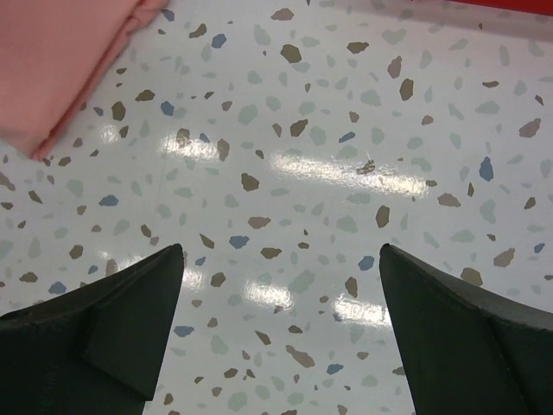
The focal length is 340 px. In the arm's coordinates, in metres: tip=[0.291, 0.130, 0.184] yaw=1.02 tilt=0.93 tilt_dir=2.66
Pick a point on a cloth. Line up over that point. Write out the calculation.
Cloth: pixel (60, 45)
Spot straight below the gripper: (297, 242)
Gap right in the image ~ -0.226 m
Gap up in the image ~ 0.186 m
Image right, in the arm's axes = (cos(yaw), sin(yaw)) = (cos(1.02), sin(1.02)) = (0.523, 0.852)
Image up, in the arm's axes = (-sin(yaw), cos(yaw)) = (-0.852, 0.523)
Move = gap right * image right + gap up * image up = -0.226 * (0.523, 0.852) + 0.186 * (-0.852, 0.523) = (-0.277, -0.095) m
Target = tip + move = (0.291, 0.130) + (-0.277, -0.095) = (0.014, 0.035) m
Distance to move = sqrt((-0.277)**2 + (-0.095)**2) = 0.293 m
Lined up already (within 0.02 m)? 0.293 >= 0.02, so no
